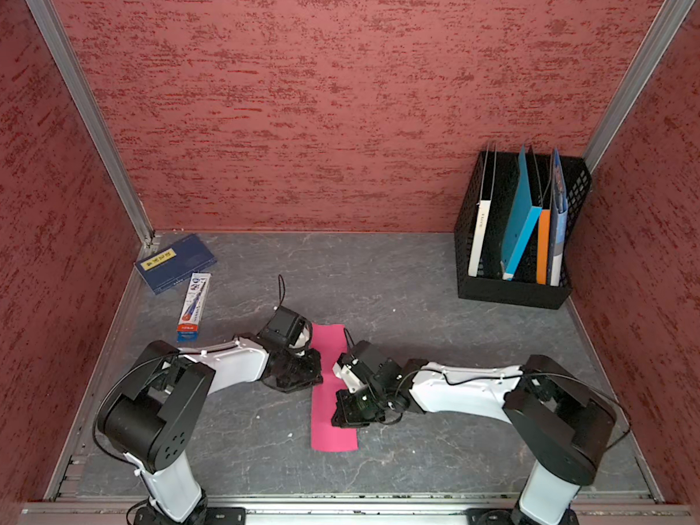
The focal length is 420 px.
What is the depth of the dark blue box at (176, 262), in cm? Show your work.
Edge pixels: (144, 279), (207, 246)
Real span ≈ 19.1 cm
Span in pixels = √((207 - 144)² + (279 - 246)²) = 71 px
Distance from the camera = focal length · real span / span in pixels = 420 · 19.1 / 71 = 113.0 cm
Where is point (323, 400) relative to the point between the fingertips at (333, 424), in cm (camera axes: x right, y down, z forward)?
-2.1, -4.6, 1.6
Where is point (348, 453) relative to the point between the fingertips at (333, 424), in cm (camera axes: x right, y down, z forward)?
3.0, 4.7, -3.0
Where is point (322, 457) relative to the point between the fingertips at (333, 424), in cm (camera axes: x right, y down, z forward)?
-2.2, 5.6, -3.0
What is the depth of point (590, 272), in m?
1.073
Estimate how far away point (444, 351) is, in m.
0.993
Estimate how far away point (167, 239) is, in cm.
121.5
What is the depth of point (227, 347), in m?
0.625
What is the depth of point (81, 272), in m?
0.950
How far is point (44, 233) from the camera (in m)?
0.824
